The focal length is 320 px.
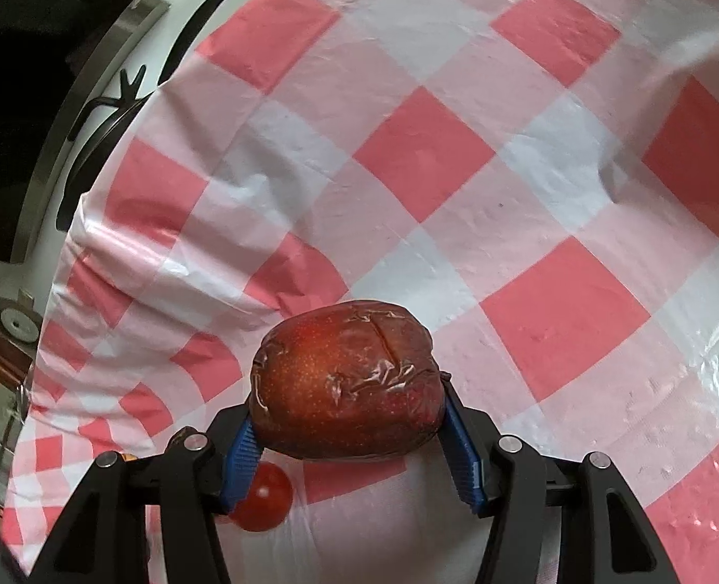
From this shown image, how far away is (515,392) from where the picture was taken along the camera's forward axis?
10.6cm

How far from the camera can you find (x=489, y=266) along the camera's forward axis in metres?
0.145

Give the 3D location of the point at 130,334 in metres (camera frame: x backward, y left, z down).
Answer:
(-0.207, 0.183, 0.033)

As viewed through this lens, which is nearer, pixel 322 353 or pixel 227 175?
pixel 322 353

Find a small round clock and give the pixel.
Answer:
(16, 323)

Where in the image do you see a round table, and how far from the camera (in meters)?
(559, 189), 0.130 meters

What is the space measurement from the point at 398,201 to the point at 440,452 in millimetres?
127

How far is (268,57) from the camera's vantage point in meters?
0.121

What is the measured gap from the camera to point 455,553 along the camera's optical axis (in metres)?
0.080

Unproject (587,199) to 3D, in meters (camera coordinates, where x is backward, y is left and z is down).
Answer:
(-0.122, -0.111, -0.045)

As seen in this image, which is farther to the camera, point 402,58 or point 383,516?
point 402,58

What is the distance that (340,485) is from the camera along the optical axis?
12.7 centimetres

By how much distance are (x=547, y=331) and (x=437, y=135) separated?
11.1 centimetres

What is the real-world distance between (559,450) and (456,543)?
0.048 metres

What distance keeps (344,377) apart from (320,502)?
85 millimetres

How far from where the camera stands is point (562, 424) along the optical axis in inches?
3.42

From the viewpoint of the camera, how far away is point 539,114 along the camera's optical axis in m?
0.125

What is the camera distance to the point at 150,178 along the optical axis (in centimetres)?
14.5

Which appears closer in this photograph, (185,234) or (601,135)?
(601,135)
